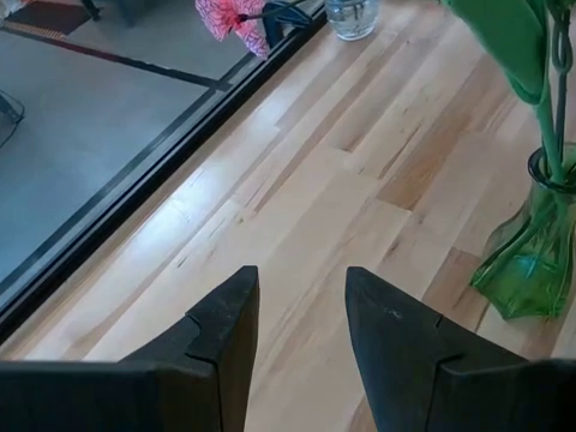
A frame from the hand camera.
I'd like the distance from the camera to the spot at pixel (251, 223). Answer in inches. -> ~15.7 in
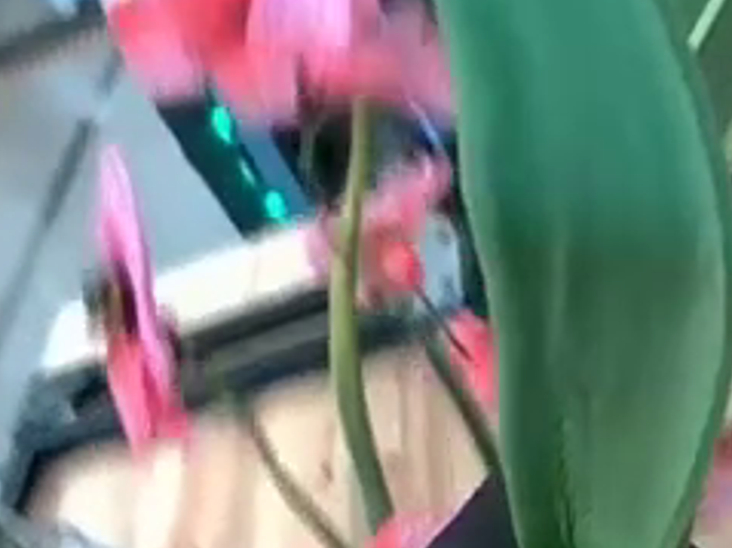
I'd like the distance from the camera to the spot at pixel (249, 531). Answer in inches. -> ~22.9 in
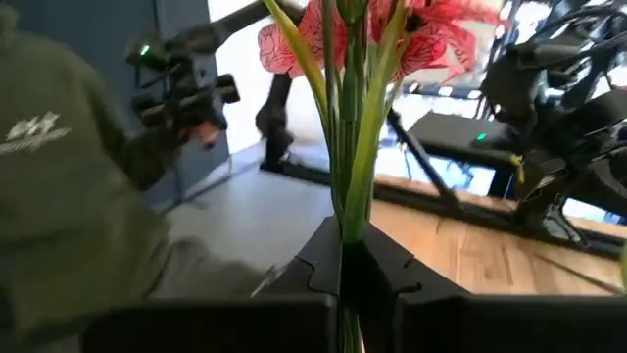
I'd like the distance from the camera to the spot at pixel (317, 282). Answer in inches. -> ~2.5 in
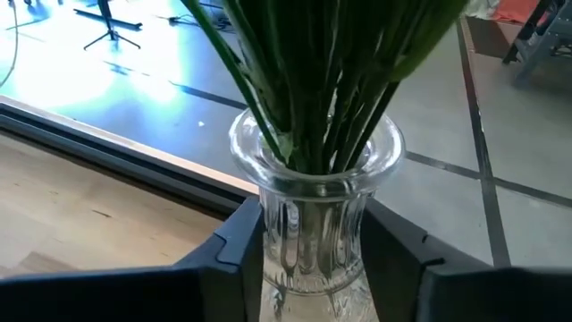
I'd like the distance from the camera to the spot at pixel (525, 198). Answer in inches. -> ~62.4 in
